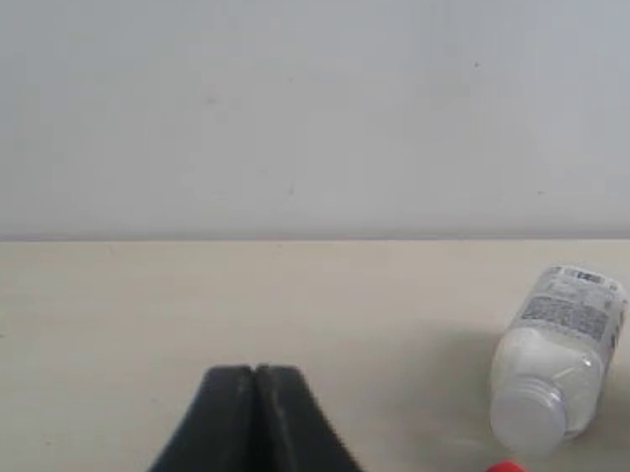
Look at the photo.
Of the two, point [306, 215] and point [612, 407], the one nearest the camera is point [612, 407].
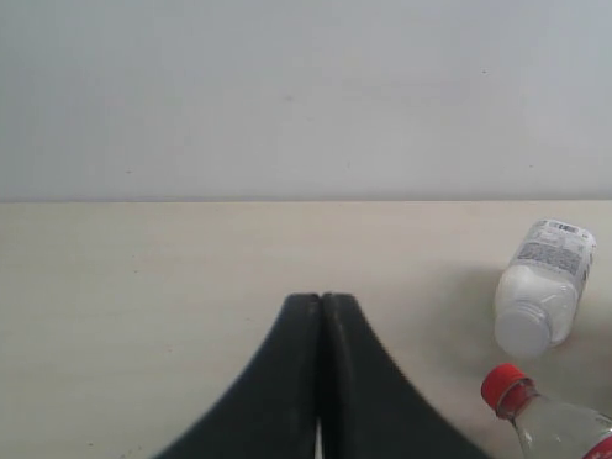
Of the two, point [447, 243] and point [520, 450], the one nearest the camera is point [520, 450].
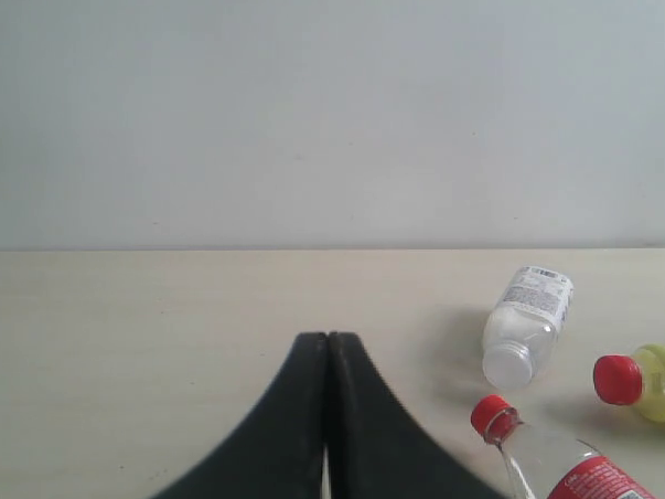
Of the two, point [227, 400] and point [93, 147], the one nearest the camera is point [227, 400].
